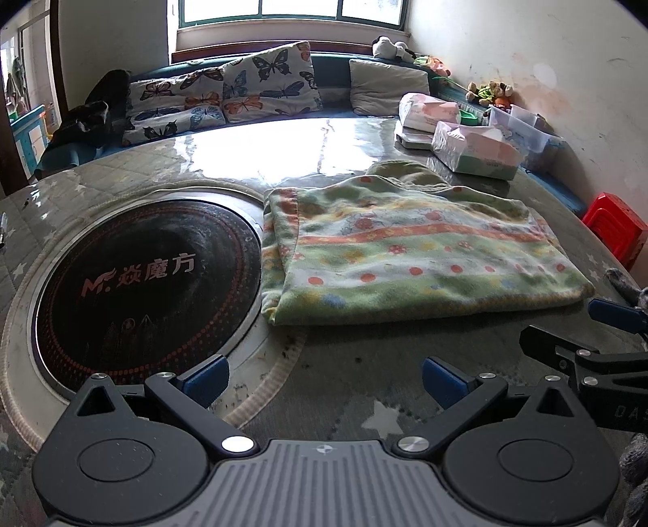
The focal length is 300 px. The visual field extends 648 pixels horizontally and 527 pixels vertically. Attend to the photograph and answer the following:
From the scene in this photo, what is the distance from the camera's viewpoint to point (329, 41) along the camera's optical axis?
1.755 metres

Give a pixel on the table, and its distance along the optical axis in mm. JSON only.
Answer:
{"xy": [364, 384], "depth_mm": 170}

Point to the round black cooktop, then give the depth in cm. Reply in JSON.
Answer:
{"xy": [146, 283], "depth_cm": 21.3}

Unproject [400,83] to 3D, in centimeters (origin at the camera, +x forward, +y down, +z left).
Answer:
(163.9, -133.9, -49.2)

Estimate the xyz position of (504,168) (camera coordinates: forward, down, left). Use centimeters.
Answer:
(37.4, -17.7, -26.7)

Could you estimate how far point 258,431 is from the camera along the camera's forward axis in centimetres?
14.6

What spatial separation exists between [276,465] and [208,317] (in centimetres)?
16.0

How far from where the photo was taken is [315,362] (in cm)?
17.8

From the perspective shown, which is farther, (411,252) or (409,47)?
(409,47)

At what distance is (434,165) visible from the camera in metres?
0.395

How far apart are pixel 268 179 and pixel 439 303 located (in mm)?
235

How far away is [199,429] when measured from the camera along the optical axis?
65 millimetres

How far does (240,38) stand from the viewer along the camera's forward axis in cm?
172.5

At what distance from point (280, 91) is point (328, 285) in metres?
1.741

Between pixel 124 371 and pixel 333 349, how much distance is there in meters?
0.140

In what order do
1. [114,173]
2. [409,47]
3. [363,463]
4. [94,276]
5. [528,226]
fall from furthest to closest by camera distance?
[409,47]
[114,173]
[528,226]
[94,276]
[363,463]

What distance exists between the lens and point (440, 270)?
0.206m

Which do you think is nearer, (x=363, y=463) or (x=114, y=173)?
(x=363, y=463)

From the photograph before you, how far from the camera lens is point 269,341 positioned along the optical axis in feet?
0.612
